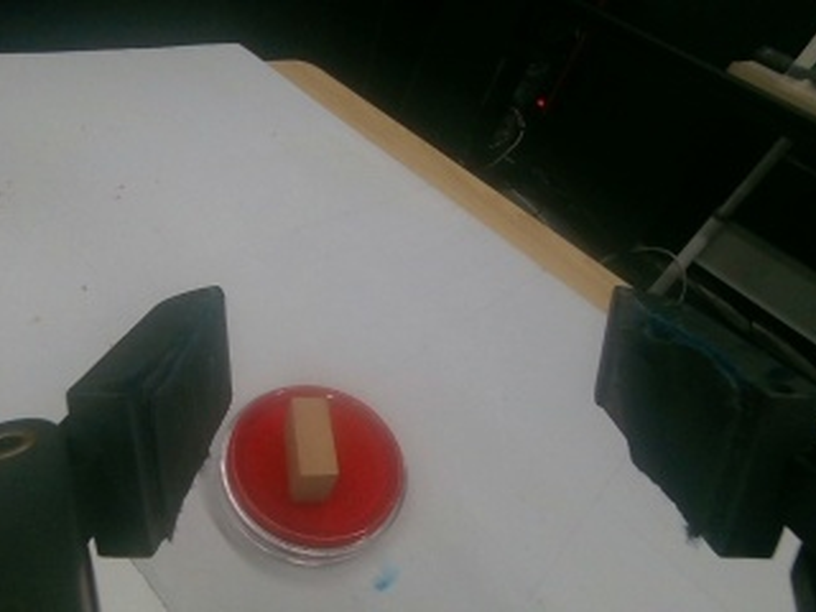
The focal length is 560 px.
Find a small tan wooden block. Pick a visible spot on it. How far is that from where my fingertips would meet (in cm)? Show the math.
Where the fingertips would meet: pixel (415, 338), depth ≈ 11.2 cm
Small tan wooden block: pixel (309, 447), depth ≈ 21.2 cm
Ahead = object depth - fingertip depth = 21.2 - 11.2 = 10.0 cm
Right of the fingertips ≈ -3.2 cm
Down from the fingertips ≈ 4.8 cm
Total distance = sqrt(ahead^2 + right^2 + down^2) = sqrt(10.0^2 + (-3.2)^2 + 4.8^2) = 11.5 cm
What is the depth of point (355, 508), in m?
0.223
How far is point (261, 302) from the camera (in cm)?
31.3
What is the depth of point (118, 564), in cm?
19.7
